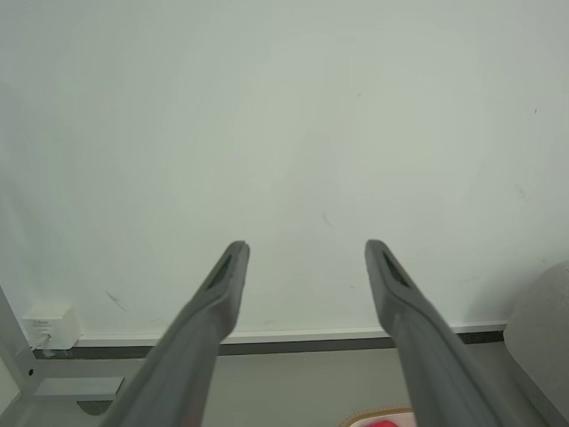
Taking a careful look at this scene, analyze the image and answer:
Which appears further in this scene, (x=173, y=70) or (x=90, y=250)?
(x=90, y=250)

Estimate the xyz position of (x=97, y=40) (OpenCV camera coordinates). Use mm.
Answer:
(-304, -282, 483)

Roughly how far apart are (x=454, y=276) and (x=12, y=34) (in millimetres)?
981

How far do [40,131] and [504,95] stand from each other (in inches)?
33.62

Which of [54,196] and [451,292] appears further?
[451,292]

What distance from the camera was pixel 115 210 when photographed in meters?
0.583

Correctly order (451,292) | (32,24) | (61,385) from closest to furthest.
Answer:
1. (32,24)
2. (61,385)
3. (451,292)

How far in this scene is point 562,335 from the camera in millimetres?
463

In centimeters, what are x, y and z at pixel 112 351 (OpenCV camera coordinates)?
(-41.7, 33.7, 69.5)

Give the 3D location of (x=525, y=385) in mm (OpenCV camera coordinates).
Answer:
(517, 369, 554)

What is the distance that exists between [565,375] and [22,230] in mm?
1071

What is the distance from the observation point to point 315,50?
494mm

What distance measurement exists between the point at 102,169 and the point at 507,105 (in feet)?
2.551

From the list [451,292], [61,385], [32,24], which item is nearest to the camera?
[32,24]

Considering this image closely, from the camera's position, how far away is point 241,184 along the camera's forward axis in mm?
571

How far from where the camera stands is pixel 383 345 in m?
0.724

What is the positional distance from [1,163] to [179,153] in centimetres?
33.8

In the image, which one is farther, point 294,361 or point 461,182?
point 294,361

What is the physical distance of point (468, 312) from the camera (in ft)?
2.319

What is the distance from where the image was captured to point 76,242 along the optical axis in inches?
23.82

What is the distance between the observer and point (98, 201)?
0.576 meters

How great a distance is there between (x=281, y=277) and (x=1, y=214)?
1.913 ft

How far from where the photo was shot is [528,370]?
1.735 ft
